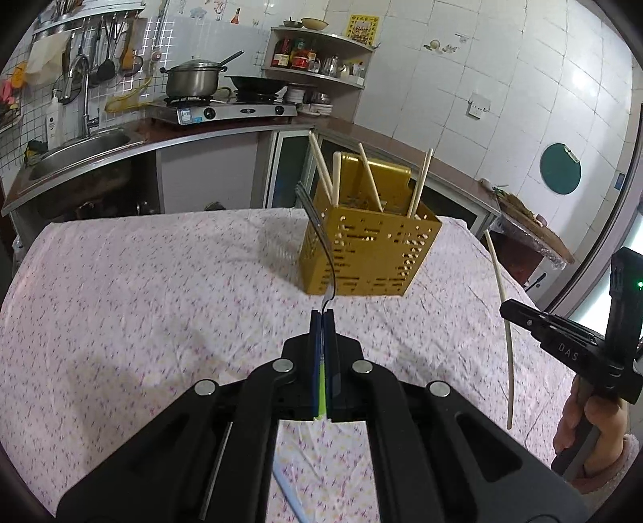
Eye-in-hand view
which of the spot at pixel <422, 415> and the spot at pixel <441, 184> does the camera see from farther away Answer: spot at pixel <441, 184>
which of the spot at pixel <344, 119> and the spot at pixel <152, 149> does the camera see from farther away Answer: spot at pixel <344, 119>
which of the spot at pixel <130, 149> and the spot at pixel <351, 86> does the camera see from farther away Answer: spot at pixel <351, 86>
Length of the straight line joining the spot at pixel <152, 149> and the spot at pixel <351, 86>, in m? Answer: 1.567
I want to know how far the spot at pixel <344, 119> is from the spot at pixel <441, 184>. [m] Answer: 1.092
